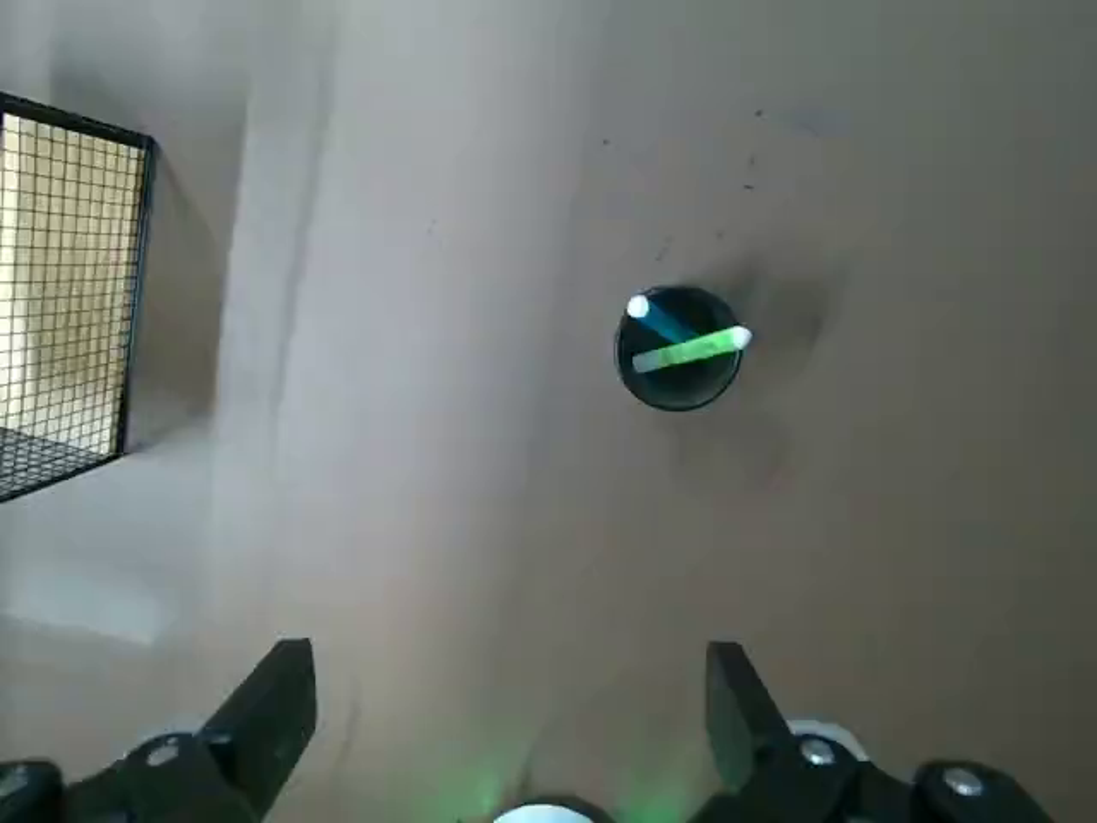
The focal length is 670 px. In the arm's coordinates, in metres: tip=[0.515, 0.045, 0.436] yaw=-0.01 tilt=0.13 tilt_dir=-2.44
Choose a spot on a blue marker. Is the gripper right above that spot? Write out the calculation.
Blue marker: at (641, 309)
Spot straight below the gripper: (592, 378)
Offset right in the picture ≈ 0.038 m
Offset up in the picture ≈ 0.064 m
Picture right, in the arm's axes = (cos(yaw), sin(yaw)) = (cos(-0.01), sin(-0.01)) = (1.000, -0.010)
Picture up, in the arm's axes = (-sin(yaw), cos(yaw)) = (0.010, 1.000)
Move = offset right × picture right + offset up × picture up = 0.038 × (1.000, -0.010) + 0.064 × (0.010, 1.000) = (0.039, 0.064) m
New position = tip + move = (0.515, 0.045) + (0.039, 0.064) = (0.554, 0.109) m
Distance to move = √(0.039² + 0.064²) = 0.075 m
Lined up (within 0.02 m)? 0.075 ≥ 0.02, so no
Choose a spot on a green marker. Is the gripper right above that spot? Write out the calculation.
Green marker: at (725, 342)
Spot straight below the gripper: (592, 378)
Offset right in the picture ≈ 0.097 m
Offset up in the picture ≈ 0.042 m
Picture right, in the arm's axes = (cos(yaw), sin(yaw)) = (cos(-0.01), sin(-0.01)) = (1.000, -0.010)
Picture up, in the arm's axes = (-sin(yaw), cos(yaw)) = (0.010, 1.000)
Move = offset right × picture right + offset up × picture up = 0.097 × (1.000, -0.010) + 0.042 × (0.010, 1.000) = (0.097, 0.041) m
New position = tip + move = (0.515, 0.045) + (0.097, 0.041) = (0.612, 0.086) m
Distance to move = √(0.097² + 0.041²) = 0.105 m
Lined up (within 0.02 m)? 0.105 ≥ 0.02, so no
